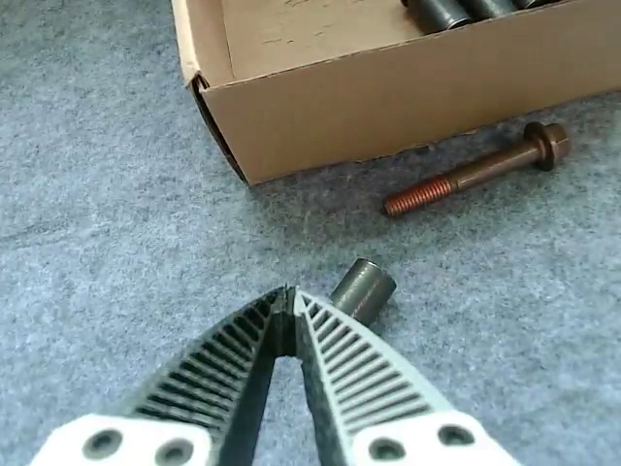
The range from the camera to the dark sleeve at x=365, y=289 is 6.0 inches.
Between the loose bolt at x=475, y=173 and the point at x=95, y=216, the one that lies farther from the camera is the point at x=95, y=216.
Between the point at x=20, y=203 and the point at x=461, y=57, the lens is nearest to the point at x=461, y=57.
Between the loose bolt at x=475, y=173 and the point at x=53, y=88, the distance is 8.9 inches.
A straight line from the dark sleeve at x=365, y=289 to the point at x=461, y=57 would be 3.3 inches long.
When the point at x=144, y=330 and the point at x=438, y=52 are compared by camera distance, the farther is the point at x=144, y=330.
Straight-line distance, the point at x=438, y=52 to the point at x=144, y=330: 5.8 inches.
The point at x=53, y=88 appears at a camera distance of 9.6 inches.
